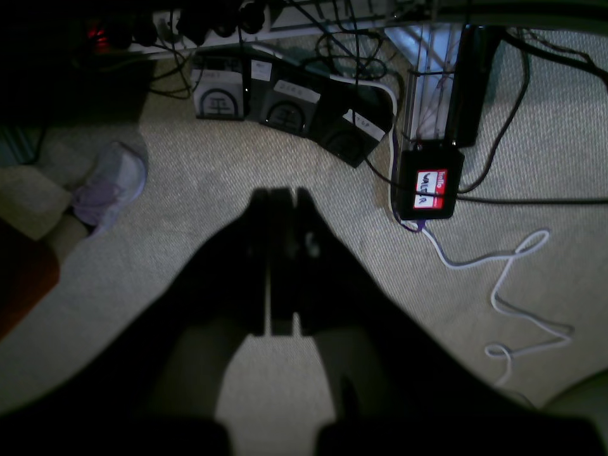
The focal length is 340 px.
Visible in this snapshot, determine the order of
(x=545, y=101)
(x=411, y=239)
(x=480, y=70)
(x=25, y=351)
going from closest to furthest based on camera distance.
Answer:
(x=480, y=70)
(x=545, y=101)
(x=411, y=239)
(x=25, y=351)

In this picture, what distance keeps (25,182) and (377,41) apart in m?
0.788

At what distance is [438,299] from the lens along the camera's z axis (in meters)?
0.957

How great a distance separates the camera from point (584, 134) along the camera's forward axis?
0.714m

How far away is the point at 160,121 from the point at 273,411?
0.960 m

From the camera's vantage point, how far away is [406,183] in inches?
26.22

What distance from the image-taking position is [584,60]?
64.3cm

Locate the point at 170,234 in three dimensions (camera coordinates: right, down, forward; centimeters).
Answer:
(-33.6, 1.5, 83.9)

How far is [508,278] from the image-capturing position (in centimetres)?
91.3

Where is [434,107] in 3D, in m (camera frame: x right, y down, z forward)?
(0.215, -0.200, 0.595)

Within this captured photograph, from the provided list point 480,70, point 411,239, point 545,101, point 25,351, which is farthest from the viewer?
point 25,351

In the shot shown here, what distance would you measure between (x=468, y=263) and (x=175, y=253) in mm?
746

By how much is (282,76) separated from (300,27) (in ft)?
0.460

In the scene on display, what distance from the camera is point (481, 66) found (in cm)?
54.8

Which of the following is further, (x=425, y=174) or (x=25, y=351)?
(x=25, y=351)

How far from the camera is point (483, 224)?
2.731 ft

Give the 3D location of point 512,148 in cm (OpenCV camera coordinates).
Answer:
(42.0, -16.1, 73.3)

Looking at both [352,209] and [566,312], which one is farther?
[566,312]

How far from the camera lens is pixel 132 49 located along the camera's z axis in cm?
46.3

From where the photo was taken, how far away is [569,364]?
107.2cm

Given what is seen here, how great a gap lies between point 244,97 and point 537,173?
0.623 metres

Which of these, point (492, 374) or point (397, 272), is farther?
point (492, 374)

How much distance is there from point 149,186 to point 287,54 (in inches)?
16.67
